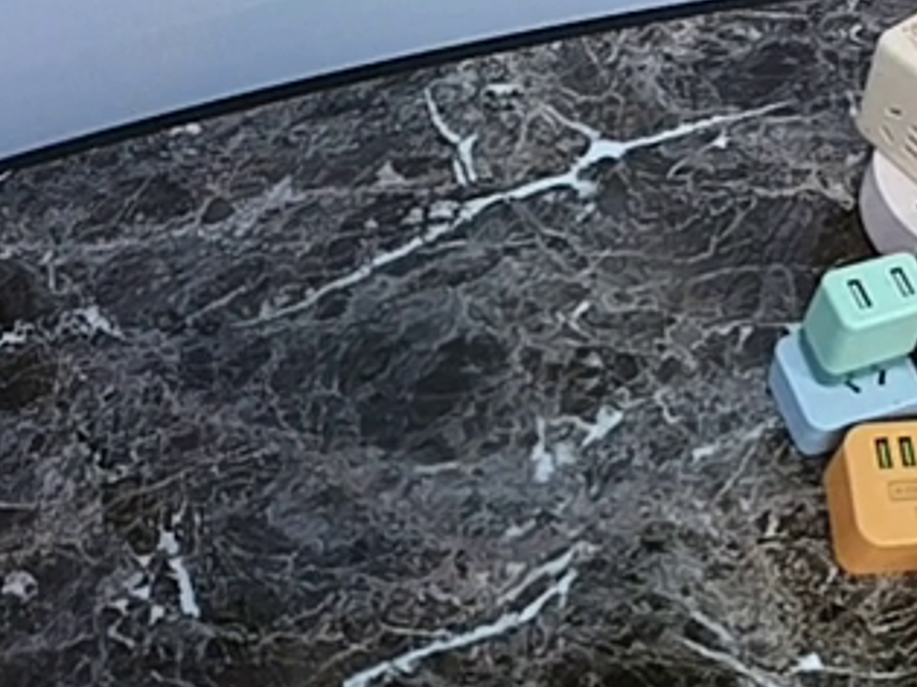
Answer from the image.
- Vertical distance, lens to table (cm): 35
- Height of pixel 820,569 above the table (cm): 0
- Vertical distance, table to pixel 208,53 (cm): 2
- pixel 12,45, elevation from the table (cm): 6
